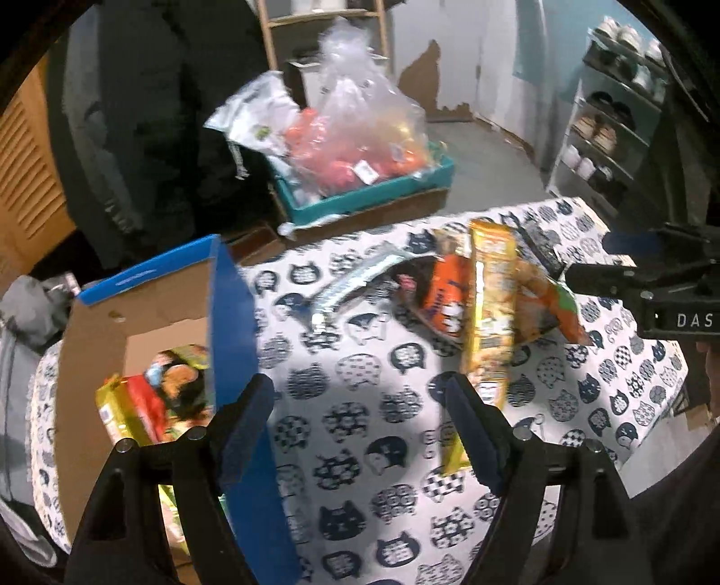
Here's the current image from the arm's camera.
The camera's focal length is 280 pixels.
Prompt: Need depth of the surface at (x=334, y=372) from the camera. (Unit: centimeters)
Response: 25.9 centimeters or so.

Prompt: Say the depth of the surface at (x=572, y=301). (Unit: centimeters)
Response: 23.6 centimeters, roughly.

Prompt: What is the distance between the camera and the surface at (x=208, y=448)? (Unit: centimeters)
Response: Around 6.5 centimeters.

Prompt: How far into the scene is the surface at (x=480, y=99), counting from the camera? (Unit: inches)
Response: I'd say 51.9 inches.

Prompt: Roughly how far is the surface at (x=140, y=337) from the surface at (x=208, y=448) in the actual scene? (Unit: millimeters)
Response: I get 345 millimeters.

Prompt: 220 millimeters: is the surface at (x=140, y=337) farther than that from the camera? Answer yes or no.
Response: yes

